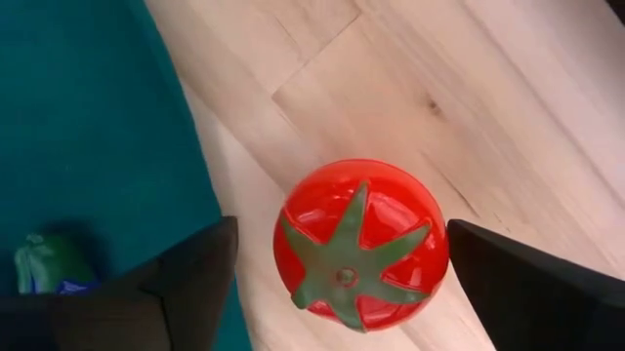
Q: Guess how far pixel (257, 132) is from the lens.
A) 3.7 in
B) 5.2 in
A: B)
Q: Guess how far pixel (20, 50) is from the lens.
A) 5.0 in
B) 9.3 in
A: A)
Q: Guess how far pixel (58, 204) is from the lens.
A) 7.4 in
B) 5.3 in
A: B)
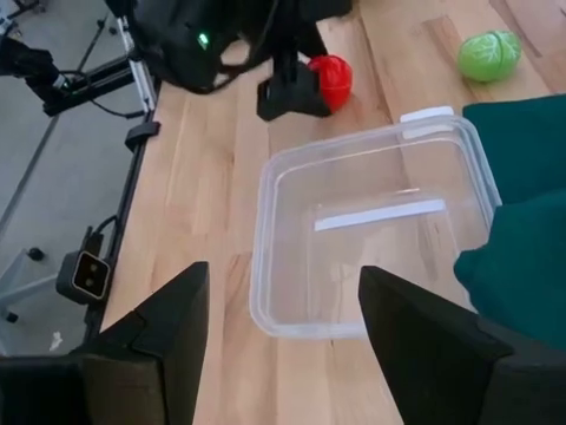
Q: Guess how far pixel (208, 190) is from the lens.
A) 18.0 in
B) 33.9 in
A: A)
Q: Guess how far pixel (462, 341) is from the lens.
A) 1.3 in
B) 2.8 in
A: B)
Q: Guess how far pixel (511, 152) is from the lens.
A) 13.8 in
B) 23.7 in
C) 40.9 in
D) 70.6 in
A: A)
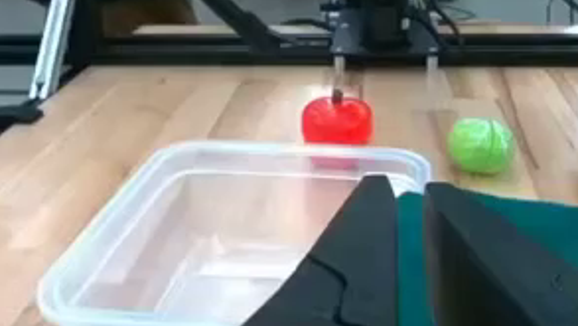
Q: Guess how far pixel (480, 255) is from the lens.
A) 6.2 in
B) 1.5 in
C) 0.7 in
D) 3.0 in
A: D)
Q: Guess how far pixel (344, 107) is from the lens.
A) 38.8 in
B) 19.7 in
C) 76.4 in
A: B)
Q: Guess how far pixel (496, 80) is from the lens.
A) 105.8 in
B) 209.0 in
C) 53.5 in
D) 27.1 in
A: D)
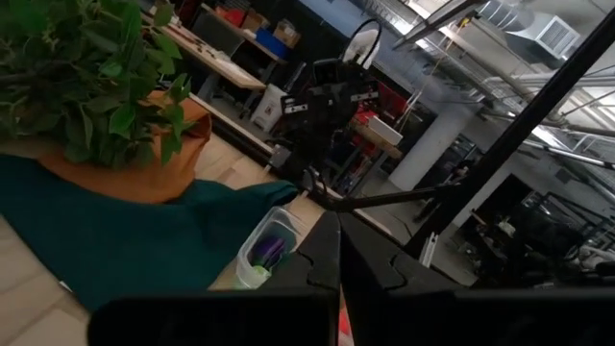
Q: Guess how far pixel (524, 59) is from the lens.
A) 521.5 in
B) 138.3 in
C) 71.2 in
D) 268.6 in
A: B)
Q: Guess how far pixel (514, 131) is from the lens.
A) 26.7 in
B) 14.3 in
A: A)
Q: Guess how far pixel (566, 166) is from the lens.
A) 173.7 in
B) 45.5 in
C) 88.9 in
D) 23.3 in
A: A)
